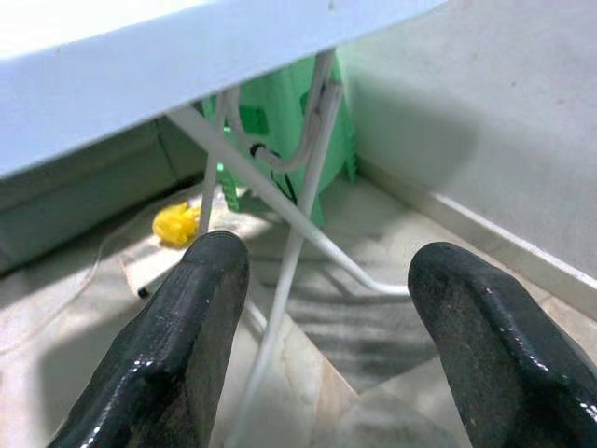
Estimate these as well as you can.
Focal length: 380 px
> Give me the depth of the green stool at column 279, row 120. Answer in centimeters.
81.7 centimetres, roughly.
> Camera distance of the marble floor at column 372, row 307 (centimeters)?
91.6 centimetres or so.
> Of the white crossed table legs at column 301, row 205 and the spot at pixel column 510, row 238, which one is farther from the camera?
That's the spot at pixel column 510, row 238.
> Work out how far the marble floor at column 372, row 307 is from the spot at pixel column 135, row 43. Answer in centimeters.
They're about 83.6 centimetres apart.
